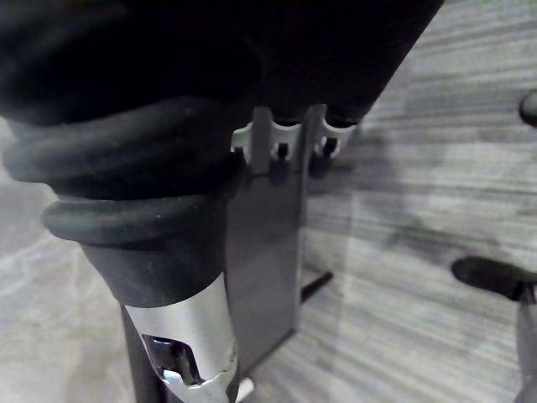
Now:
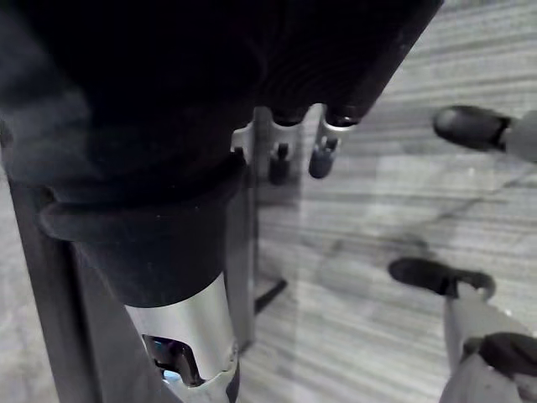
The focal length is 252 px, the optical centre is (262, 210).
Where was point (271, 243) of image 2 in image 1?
[318, 234]
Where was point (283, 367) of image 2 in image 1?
[323, 359]
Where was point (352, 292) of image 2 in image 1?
[406, 290]
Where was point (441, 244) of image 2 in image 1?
[518, 244]
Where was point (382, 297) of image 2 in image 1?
[441, 298]
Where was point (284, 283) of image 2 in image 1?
[330, 275]
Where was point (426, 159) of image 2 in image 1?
[507, 148]
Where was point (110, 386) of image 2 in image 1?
hidden
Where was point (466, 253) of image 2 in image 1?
out of view
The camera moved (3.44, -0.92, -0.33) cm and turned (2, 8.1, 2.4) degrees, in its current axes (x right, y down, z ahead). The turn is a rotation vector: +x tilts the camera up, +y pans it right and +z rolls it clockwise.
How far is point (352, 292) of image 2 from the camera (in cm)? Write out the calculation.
In image 1: (406, 290)
Lens distortion: small
With the camera's turn undone = (406, 290) rotated by (-2, -8.1, -2.4) degrees = (366, 289)
Disparity in x = 366 - 352 = 14 px
Pixels from centre = 366 - 262 = 104 px
Depth = (focal length * move right - pixels from centre * move ahead) / disparity = (252 * 3.44 - 104 * (-0.33)) / 14 = (866.88 - (-34.32)) / 14 = 901.2 / 14 = 64.4 cm
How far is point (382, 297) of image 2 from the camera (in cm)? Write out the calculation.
In image 1: (441, 298)
Lens distortion: small
With the camera's turn undone = (441, 298) rotated by (-2, -8.1, -2.4) degrees = (397, 294)
Disparity in x = 397 - 382 = 15 px
Pixels from centre = 397 - 262 = 135 px
Depth = (focal length * move right - pixels from centre * move ahead) / disparity = (252 * 3.44 - 135 * (-0.33)) / 15 = (866.88 - (-44.55)) / 15 = 911.43 / 15 = 60.8 cm
